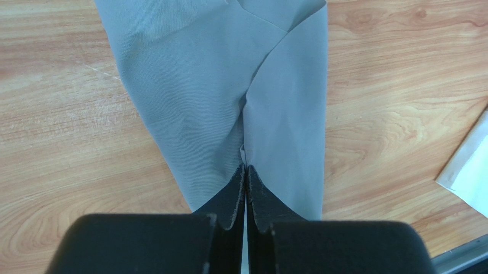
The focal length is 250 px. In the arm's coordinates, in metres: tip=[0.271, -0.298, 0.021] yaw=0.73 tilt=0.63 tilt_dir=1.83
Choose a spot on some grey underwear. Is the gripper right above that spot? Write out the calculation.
Grey underwear: pixel (229, 85)
Where the gripper would land: (240, 163)
Error right in the image: about -0.008 m
Error up in the image: about 0.050 m
Image right, in the arm's axes = (cos(yaw), sin(yaw)) = (cos(0.73), sin(0.73)) = (0.745, 0.667)
Image up, in the arm's axes = (-sin(yaw), cos(yaw)) = (-0.667, 0.745)
Move = error right * image right + error up * image up = -0.008 * (0.745, 0.667) + 0.050 * (-0.667, 0.745) = (-0.039, 0.032) m
Goal = tip + move = (0.271, -0.298) + (-0.039, 0.032) = (0.232, -0.266) m
Length of the move = sqrt((-0.039)^2 + 0.032^2) = 0.050 m
Lined up (within 0.02 m)? 0.050 >= 0.02, so no
